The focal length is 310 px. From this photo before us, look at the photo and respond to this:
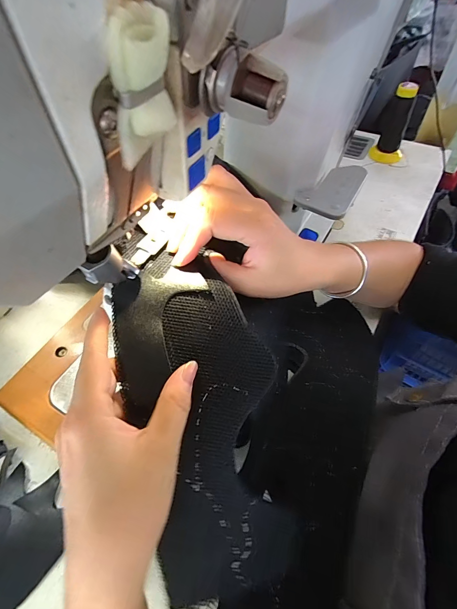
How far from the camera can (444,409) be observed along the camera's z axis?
248mm

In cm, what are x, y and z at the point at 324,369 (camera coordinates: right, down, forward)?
(10.5, 7.2, 33.7)

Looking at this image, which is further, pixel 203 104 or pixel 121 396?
pixel 121 396

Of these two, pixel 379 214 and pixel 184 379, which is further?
pixel 379 214

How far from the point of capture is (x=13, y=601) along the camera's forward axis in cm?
27.3

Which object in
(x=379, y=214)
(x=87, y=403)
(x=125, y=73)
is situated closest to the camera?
(x=125, y=73)

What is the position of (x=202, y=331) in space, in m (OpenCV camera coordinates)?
(-0.018, 0.019, 0.214)

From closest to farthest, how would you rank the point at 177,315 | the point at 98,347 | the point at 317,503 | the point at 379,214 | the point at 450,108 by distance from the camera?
the point at 98,347
the point at 177,315
the point at 317,503
the point at 379,214
the point at 450,108

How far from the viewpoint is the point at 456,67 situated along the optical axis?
0.526m

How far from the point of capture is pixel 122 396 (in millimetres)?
203

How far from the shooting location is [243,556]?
19.9 cm

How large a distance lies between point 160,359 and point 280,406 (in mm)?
161

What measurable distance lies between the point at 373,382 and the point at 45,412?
1.181ft

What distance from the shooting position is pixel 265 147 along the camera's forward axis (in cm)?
37.7

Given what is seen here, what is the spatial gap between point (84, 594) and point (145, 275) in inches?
6.86

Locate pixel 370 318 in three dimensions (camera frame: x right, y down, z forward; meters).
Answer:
(0.188, 0.019, 0.405)

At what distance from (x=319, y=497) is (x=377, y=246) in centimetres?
26.6

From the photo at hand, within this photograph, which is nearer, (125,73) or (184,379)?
(125,73)

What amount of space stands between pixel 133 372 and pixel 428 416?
244 mm

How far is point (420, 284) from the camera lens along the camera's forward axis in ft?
1.073

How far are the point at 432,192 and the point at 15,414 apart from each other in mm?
691

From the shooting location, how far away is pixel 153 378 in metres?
0.200

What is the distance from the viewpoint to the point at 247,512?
199 millimetres
